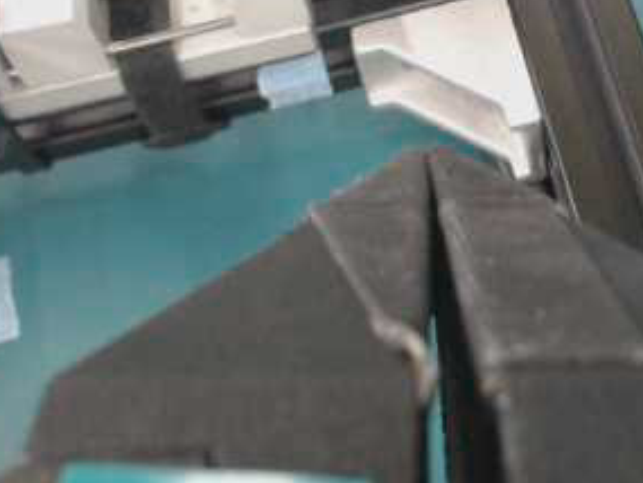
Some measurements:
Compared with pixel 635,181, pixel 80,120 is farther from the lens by 0.037 m.
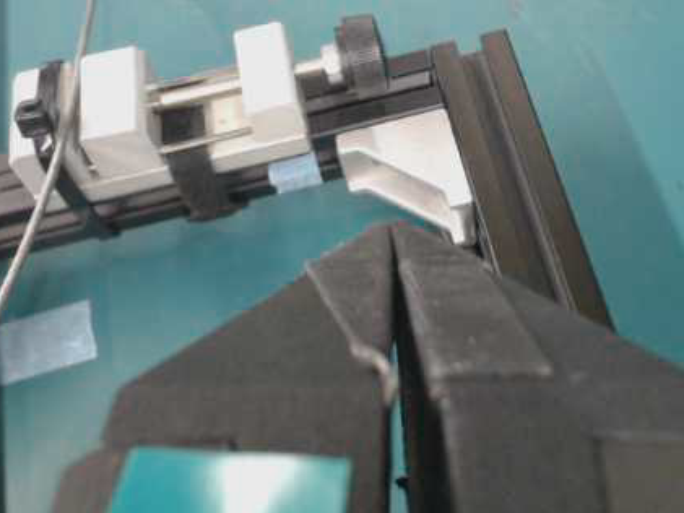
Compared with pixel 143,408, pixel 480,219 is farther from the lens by 0.156 m.
